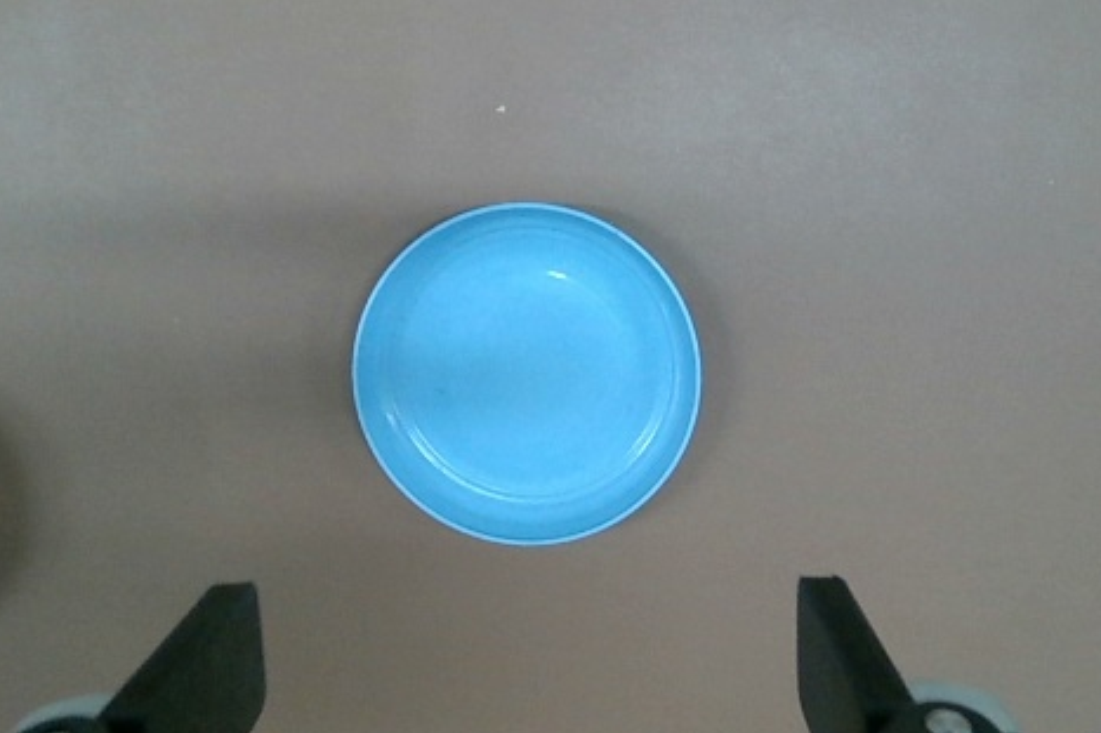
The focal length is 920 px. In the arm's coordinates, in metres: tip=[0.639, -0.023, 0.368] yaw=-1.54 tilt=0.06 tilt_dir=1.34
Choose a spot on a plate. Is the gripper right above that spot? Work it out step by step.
Plate: pixel (524, 342)
Going straight down, the gripper lands at: (601, 302)
Error right in the picture: about -0.046 m
Error up in the picture: about -0.024 m
Picture right, in the arm's axes = (cos(yaw), sin(yaw)) = (cos(-1.54), sin(-1.54)) = (0.031, -1.000)
Picture up, in the arm's axes = (-sin(yaw), cos(yaw)) = (1.000, 0.031)
Move = error right * picture right + error up * picture up = -0.046 * (0.031, -1.000) + (-0.024) * (1.000, 0.031) = (-0.025, 0.045) m
Target = tip + move = (0.639, -0.023) + (-0.025, 0.045) = (0.614, 0.022) m
Distance to move = sqrt((-0.025)^2 + 0.045^2) = 0.051 m
Lined up (within 0.02 m)? 0.051 >= 0.02, so no
